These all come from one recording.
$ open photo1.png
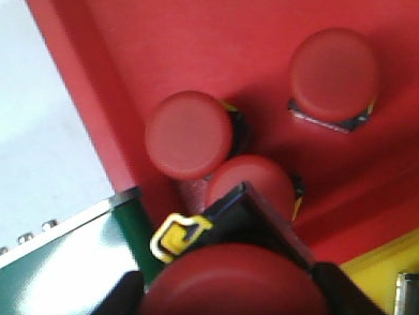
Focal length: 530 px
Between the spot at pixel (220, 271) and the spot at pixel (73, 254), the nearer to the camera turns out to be the spot at pixel (220, 271).
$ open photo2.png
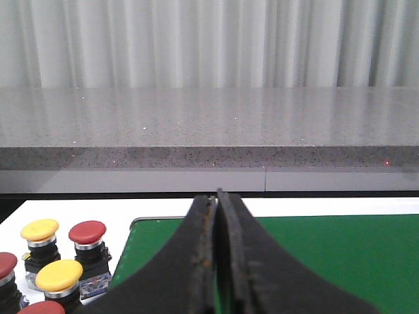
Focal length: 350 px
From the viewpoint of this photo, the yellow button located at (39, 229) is 38.5 centimeters away.
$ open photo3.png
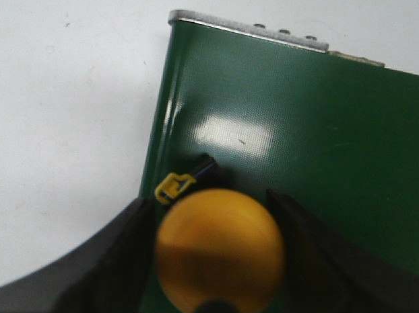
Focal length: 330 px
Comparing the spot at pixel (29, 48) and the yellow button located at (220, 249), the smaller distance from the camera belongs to the yellow button located at (220, 249).
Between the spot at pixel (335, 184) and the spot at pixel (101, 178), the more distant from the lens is the spot at pixel (101, 178).
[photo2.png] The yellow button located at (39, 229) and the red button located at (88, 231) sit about 5.5 centimeters from each other.
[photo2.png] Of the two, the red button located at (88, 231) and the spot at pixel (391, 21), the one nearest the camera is the red button located at (88, 231).
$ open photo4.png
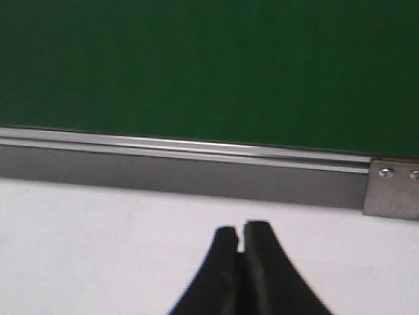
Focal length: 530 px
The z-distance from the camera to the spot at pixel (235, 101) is 30.7 centimeters.
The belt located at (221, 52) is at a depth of 32.6 centimeters.
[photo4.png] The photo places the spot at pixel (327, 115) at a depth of 29.2 centimeters.
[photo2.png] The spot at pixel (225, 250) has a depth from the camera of 11.5 centimeters.
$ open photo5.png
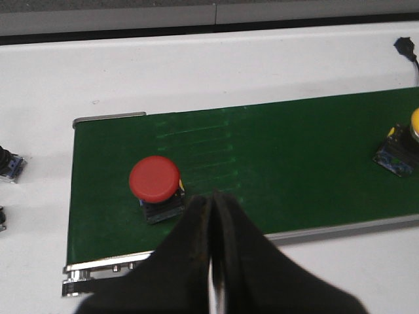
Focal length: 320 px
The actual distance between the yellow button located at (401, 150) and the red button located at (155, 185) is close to 25.0 centimeters.
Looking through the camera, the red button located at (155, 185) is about 26.5 centimeters away.
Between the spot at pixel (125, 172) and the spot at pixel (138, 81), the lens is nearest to the spot at pixel (125, 172).
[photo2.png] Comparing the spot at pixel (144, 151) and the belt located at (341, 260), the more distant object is the spot at pixel (144, 151).
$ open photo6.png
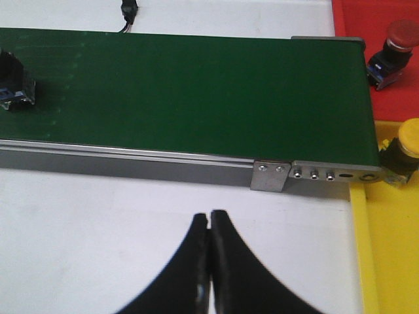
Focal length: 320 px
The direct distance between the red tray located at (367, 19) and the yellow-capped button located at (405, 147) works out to 26.0 centimeters.
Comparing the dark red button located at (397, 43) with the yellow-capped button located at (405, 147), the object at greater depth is the dark red button.
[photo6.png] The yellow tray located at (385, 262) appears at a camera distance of 30.8 centimeters.
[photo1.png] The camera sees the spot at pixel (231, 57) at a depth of 30.1 centimeters.
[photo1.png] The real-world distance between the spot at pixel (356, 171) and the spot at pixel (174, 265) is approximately 20.7 centimeters.
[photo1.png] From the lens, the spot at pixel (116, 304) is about 9.5 centimeters away.
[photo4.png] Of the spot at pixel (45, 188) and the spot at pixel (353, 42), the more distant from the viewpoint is the spot at pixel (45, 188).
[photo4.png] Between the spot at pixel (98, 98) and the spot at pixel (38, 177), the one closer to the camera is the spot at pixel (98, 98).
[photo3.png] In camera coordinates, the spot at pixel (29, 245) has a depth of 23.3 centimeters.
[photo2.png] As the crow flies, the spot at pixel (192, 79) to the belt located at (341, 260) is 78.9 centimeters.
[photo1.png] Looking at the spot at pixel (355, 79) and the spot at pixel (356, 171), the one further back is the spot at pixel (356, 171).
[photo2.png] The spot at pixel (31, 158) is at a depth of 58.6 centimeters.
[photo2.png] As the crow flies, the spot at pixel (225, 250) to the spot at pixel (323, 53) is 99.1 centimeters.
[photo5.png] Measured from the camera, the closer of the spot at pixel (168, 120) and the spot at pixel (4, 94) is the spot at pixel (168, 120).
